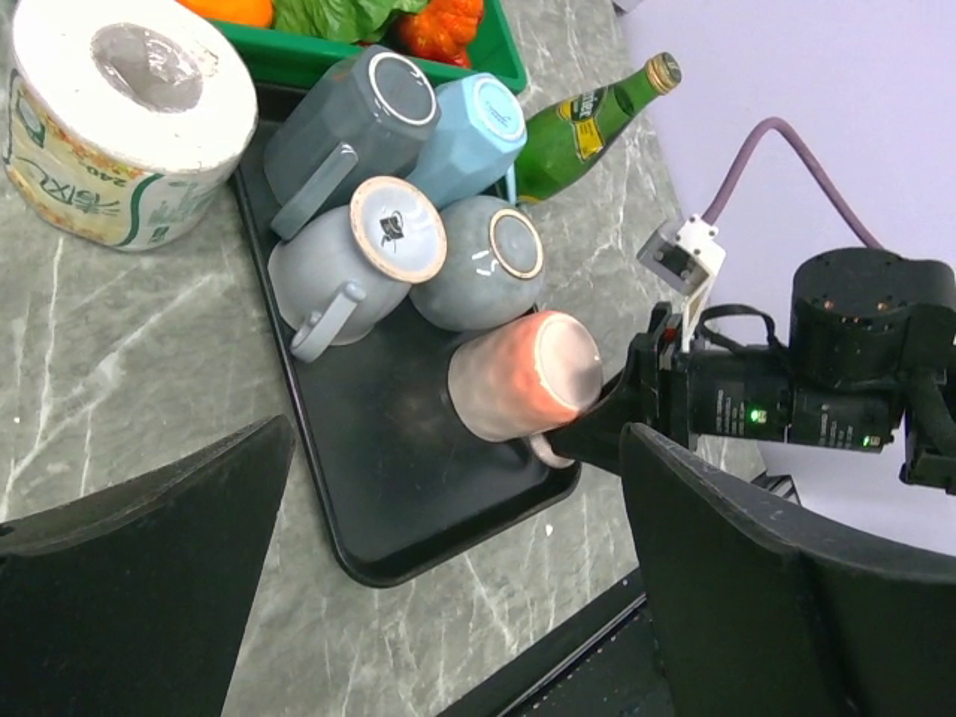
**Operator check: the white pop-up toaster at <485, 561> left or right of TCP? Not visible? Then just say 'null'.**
null

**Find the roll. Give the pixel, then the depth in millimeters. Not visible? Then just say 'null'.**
<114, 120>, 252 mm

